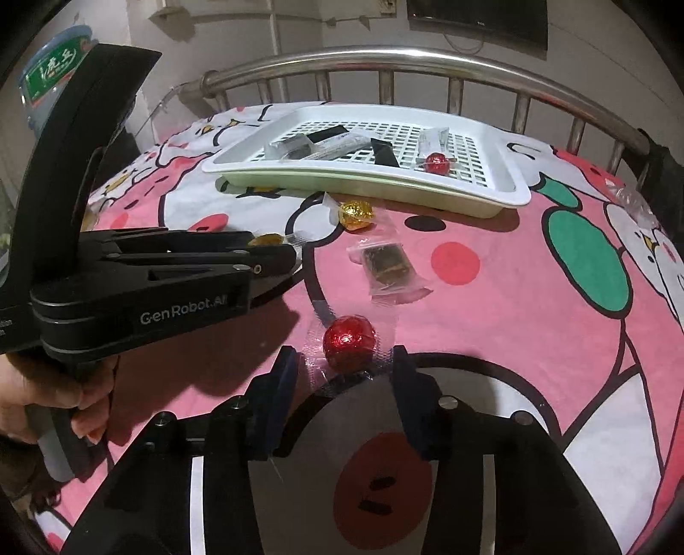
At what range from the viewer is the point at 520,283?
0.15m

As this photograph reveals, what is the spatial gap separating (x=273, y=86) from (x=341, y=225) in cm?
51.1

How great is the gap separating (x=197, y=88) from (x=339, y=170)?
62.7 centimetres

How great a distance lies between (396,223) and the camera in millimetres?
194

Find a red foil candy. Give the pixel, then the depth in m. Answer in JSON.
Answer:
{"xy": [349, 346], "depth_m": 0.114}

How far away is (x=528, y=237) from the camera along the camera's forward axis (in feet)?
0.58

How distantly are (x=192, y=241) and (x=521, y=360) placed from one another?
206 mm

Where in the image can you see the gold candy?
(267,239)

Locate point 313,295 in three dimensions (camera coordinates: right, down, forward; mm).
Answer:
(-15, 6, 156)

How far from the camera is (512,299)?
0.14m

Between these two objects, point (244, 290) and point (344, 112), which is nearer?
point (244, 290)

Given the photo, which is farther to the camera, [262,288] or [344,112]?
[344,112]

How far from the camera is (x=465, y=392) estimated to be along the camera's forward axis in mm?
111

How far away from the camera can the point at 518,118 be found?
0.35 m

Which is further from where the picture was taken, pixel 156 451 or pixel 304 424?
pixel 304 424

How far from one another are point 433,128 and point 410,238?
8.95 inches

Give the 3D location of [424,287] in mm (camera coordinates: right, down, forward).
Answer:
(52, 1, 154)

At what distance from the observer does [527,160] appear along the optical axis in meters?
0.27

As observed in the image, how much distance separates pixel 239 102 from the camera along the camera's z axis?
50.7 centimetres
